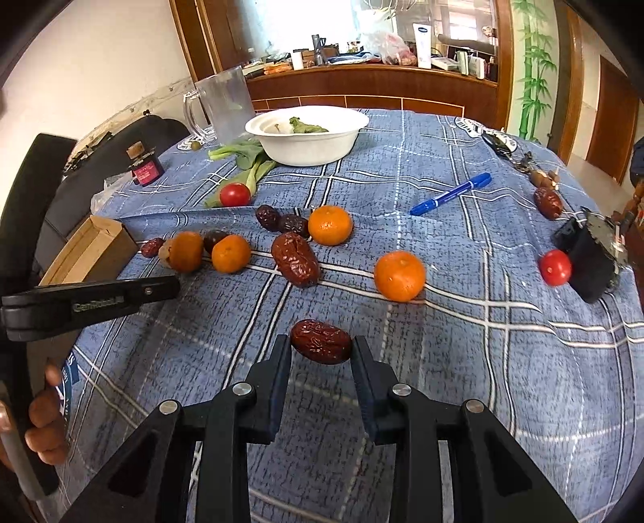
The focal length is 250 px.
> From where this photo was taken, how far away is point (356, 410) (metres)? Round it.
0.12 metres, roughly.
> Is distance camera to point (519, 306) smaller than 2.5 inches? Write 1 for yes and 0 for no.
0
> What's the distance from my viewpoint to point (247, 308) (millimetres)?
Maybe 168 millimetres.
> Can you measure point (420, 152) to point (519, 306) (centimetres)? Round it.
23 centimetres
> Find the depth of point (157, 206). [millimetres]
I'd estimate 298 millimetres.
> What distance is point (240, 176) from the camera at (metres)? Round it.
Maybe 0.29 metres.
